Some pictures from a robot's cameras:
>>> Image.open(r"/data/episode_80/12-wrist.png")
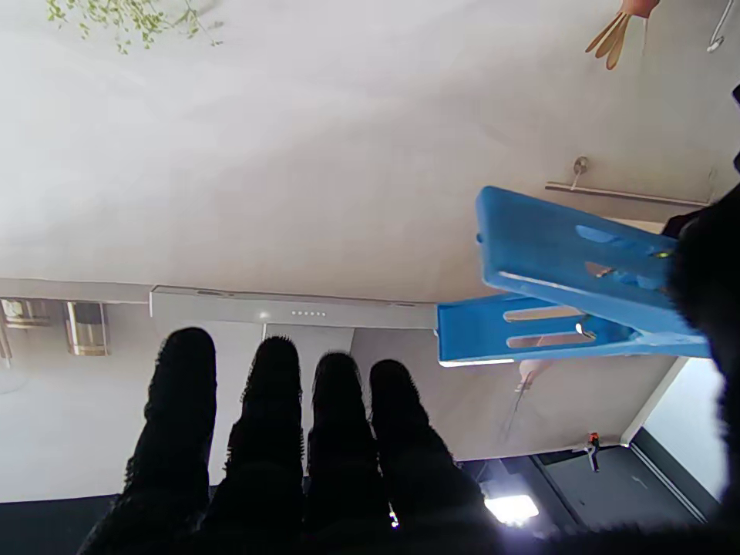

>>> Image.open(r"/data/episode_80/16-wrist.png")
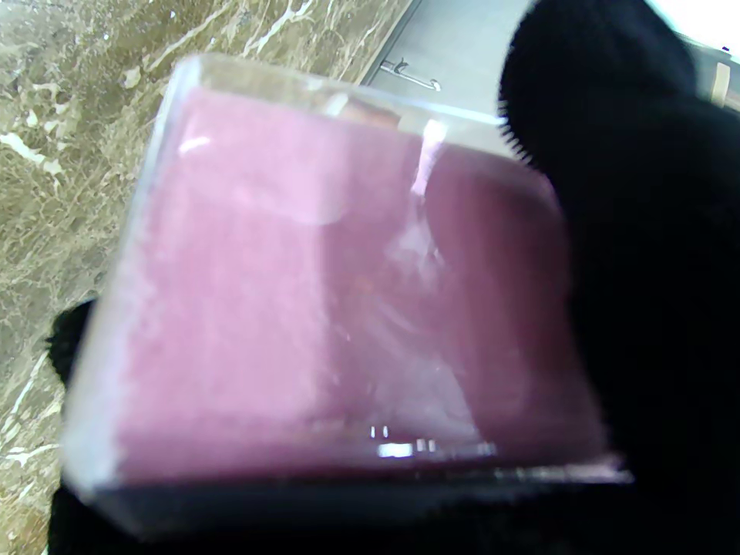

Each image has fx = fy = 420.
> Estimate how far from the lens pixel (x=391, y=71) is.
roughly 82.6cm
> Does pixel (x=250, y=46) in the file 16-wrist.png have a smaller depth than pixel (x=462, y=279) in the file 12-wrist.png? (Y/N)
Y
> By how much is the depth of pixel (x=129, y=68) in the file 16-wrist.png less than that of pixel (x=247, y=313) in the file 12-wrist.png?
49.5cm
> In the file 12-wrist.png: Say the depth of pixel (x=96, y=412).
roughly 77.3cm
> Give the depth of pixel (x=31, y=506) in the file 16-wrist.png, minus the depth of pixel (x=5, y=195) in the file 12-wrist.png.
-21.3cm
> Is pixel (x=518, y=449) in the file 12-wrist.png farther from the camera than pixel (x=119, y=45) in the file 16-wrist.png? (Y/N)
Y
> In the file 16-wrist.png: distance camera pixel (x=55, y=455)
roughly 35.7cm
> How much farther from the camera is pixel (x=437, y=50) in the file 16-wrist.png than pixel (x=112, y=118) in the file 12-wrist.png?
28.8cm
